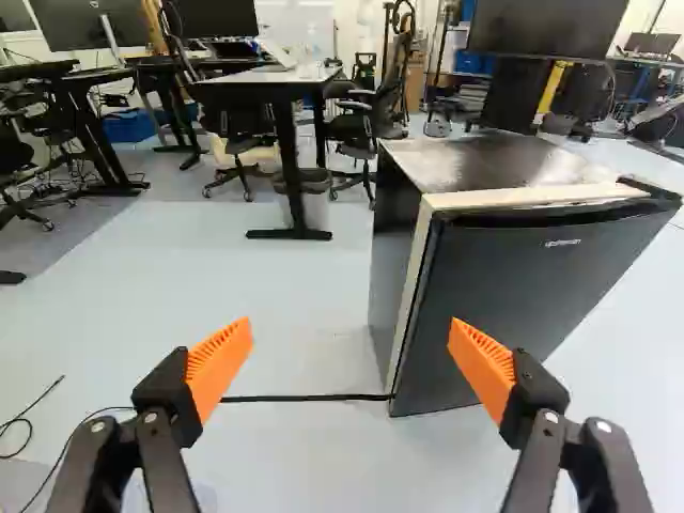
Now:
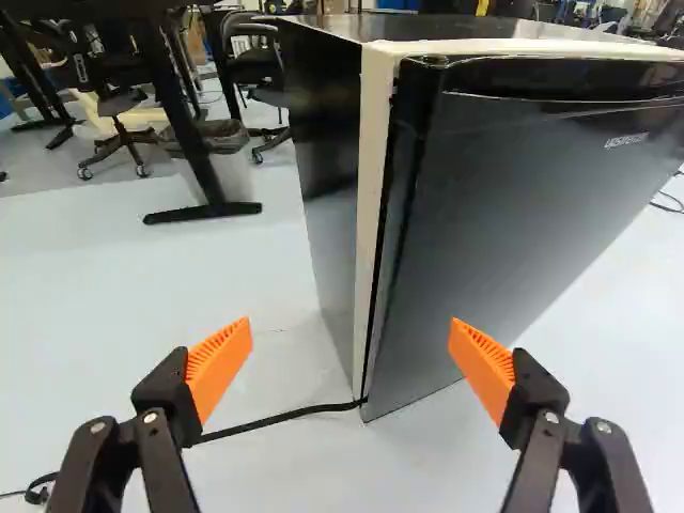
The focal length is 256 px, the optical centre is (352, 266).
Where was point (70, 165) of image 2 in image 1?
[196, 184]
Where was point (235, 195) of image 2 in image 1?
[315, 224]
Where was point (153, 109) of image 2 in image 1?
[264, 151]
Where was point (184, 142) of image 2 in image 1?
[289, 184]
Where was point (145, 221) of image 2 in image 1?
[247, 235]
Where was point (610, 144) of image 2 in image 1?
[550, 244]
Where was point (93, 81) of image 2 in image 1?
[230, 131]
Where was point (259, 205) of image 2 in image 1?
[330, 234]
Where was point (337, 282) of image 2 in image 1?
[388, 300]
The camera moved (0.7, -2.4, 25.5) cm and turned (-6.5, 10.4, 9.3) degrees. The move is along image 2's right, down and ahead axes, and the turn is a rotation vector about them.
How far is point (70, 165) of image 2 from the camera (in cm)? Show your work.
In image 1: (196, 184)
Lens distortion: too large to triangulate
Depth by eye ≈ 178.7 cm
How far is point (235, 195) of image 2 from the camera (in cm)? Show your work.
In image 1: (315, 224)
Lens distortion: small
With the camera's turn undone = (315, 224) rotated by (6.5, -10.4, -9.3) degrees = (255, 202)
Disparity in x = 255 - 235 = 20 px
Pixels from centre = 255 - 352 = -97 px
Depth = (focal length * move right - pixels from centre * move ahead) / disparity = (256 * 0.7 - (-97) * 25.5) / 20 = (179.2 - (-2473.5)) / 20 = 2652.7 / 20 = 132.6 cm
